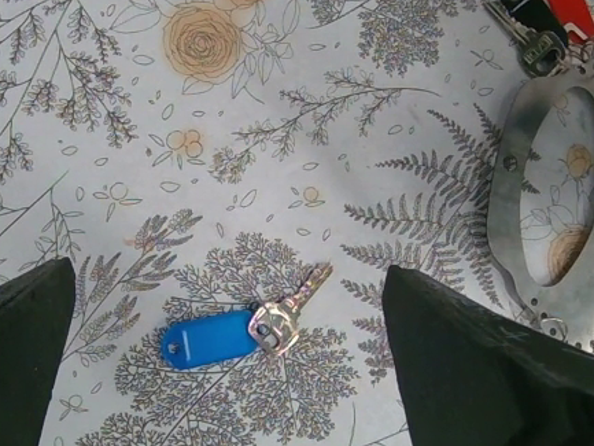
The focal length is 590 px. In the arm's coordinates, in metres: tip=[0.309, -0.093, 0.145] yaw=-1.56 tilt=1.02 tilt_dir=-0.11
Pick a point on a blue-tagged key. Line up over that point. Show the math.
Blue-tagged key: pixel (209, 339)
Spot straight below the gripper: (174, 285)
Error right in the picture: about 0.016 m
Error up in the picture: about -0.024 m
Picture right, in the arm's axes = (cos(yaw), sin(yaw)) = (cos(-1.56), sin(-1.56)) = (0.011, -1.000)
Picture up, in the arm's axes = (-sin(yaw), cos(yaw)) = (1.000, 0.011)
Move = error right * picture right + error up * picture up = 0.016 * (0.011, -1.000) + (-0.024) * (1.000, 0.011) = (-0.024, -0.016) m
Goal = tip + move = (0.309, -0.093) + (-0.024, -0.016) = (0.285, -0.109) m
Distance to move = sqrt((-0.024)^2 + (-0.016)^2) = 0.029 m
Lined up before moving (within 0.02 m)? 0.029 >= 0.02, so no
